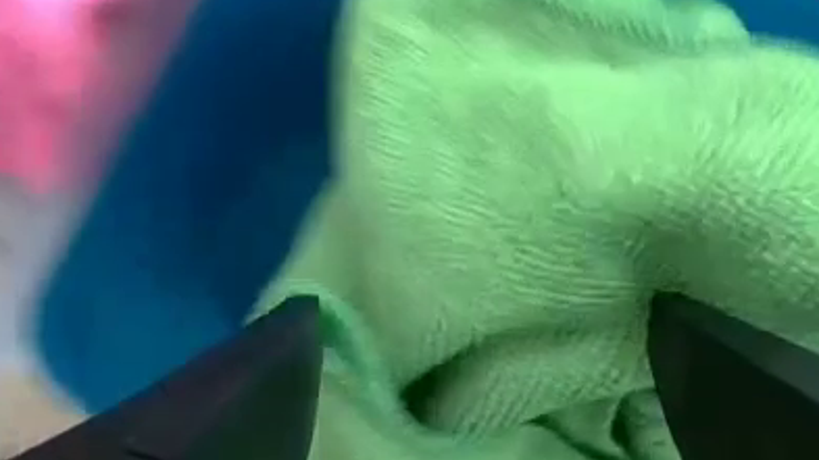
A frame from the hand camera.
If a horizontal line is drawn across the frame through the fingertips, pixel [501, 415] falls below it.
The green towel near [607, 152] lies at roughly 9.9 cm from the camera.
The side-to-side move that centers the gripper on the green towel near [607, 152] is 1.6 cm right.
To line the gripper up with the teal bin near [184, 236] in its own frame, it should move 9.6 cm left and 3.6 cm down.
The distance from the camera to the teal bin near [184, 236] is 23.4 cm.
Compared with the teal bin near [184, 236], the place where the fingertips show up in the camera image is lower.
